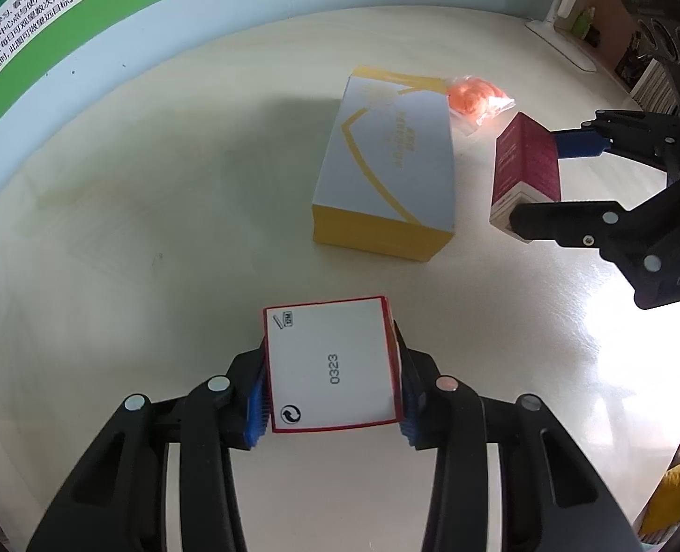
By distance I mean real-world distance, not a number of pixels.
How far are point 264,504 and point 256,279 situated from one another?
0.119 m

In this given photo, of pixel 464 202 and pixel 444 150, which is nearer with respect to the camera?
pixel 444 150

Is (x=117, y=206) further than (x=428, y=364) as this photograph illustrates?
Yes

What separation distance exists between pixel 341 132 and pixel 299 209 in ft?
0.159

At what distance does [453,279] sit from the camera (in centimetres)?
14.6

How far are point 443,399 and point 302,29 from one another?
13.46 inches

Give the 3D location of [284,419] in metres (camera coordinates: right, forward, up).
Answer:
(-0.017, 0.081, -0.045)

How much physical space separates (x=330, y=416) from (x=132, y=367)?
12.0 centimetres

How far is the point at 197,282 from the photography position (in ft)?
0.464

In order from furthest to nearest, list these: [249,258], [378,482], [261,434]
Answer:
[249,258], [378,482], [261,434]

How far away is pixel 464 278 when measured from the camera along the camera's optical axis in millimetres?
147

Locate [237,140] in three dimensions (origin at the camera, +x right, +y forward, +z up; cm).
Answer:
(-6.9, 17.1, 9.1)

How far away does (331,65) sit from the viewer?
201 mm

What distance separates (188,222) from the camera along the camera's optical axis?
0.152 metres

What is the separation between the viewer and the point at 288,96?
0.610 ft

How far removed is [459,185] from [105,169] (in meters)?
0.266

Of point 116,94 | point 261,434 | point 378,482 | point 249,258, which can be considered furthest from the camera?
point 116,94

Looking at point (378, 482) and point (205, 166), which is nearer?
point (378, 482)

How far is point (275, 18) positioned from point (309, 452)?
0.406 meters

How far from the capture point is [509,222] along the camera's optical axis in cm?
12.3

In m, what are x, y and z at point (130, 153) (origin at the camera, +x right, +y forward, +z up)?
(-0.165, 0.169, 0.095)

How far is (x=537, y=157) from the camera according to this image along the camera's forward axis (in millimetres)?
117

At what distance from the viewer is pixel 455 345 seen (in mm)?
136
